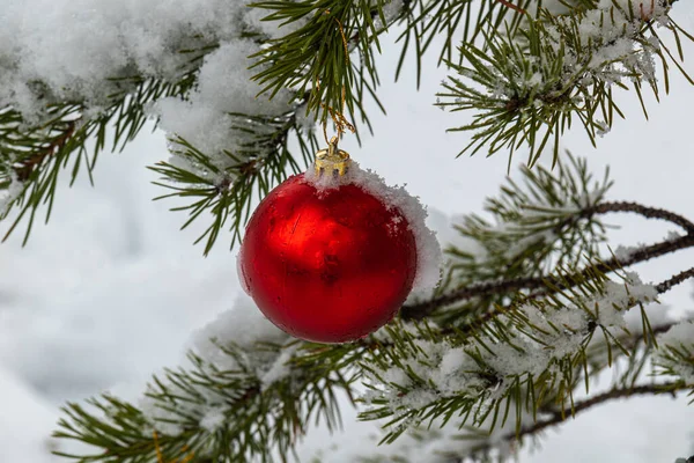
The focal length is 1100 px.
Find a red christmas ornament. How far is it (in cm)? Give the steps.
Position in the image: (327, 261)
Opposite edges: (246, 233), (411, 286)
Size in pixels = √((411 − 246)² + (286 − 233)²) = 173 px
True size ≈ 6.4 cm
Distance = focal length × true size / size in pixels = 1100 × 6.4 / 173 = 40.7 cm
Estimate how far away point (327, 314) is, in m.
0.410
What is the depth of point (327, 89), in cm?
42.9
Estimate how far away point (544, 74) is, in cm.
40.1
